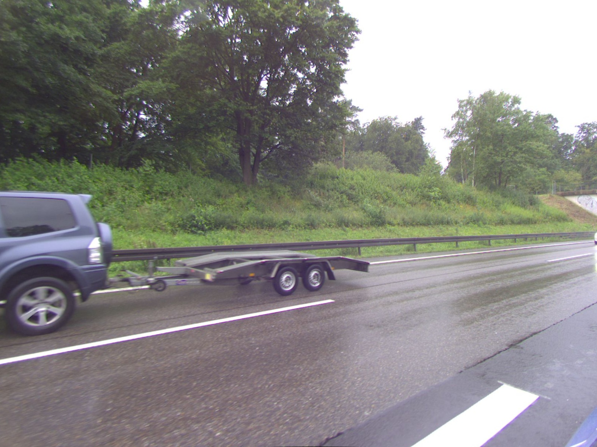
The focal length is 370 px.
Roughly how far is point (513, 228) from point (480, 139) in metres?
14.9

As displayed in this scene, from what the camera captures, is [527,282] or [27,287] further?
[527,282]

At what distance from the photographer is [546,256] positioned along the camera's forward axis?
1521 centimetres

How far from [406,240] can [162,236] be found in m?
10.8

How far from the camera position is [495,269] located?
11487 mm

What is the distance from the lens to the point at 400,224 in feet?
72.4

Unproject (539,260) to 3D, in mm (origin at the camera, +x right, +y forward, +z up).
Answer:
(9091, 13587, -1349)

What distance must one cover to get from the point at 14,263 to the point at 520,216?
36.1 m

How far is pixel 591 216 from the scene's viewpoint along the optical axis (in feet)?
150

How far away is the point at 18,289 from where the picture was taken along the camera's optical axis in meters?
4.90

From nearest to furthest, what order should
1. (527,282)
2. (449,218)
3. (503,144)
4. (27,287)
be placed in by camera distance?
(27,287), (527,282), (449,218), (503,144)

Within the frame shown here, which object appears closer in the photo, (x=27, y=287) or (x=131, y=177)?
(x=27, y=287)

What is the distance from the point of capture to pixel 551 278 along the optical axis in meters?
9.28

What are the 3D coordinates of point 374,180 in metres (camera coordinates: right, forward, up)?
(5.67, 27.42, 3.13)

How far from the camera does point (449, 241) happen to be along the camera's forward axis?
834 inches

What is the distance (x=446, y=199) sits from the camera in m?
29.9

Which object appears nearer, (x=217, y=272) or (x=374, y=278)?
(x=217, y=272)

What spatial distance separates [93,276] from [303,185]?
62.5ft

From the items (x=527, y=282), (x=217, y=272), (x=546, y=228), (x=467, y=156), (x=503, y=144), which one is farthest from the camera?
(x=503, y=144)

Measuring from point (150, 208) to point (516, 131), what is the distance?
142 feet

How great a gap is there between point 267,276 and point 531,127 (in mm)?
43261

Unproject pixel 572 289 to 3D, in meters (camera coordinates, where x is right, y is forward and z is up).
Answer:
(6.13, 8.03, -1.42)

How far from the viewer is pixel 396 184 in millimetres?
28337
